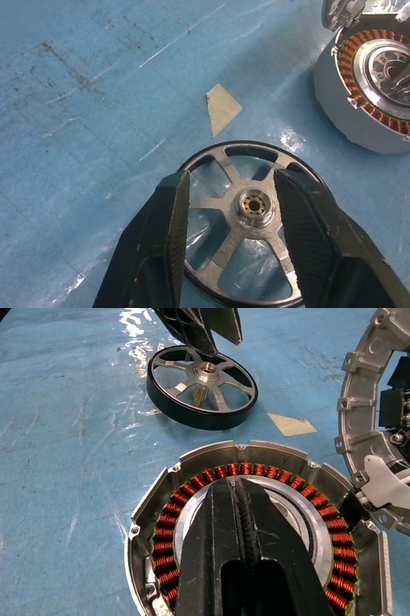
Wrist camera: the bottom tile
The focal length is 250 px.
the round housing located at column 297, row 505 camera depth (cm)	11.0
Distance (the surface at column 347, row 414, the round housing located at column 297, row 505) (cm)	4.5
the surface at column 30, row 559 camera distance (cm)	12.9
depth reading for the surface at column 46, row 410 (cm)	21.7
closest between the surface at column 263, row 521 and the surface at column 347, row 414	surface at column 263, row 521
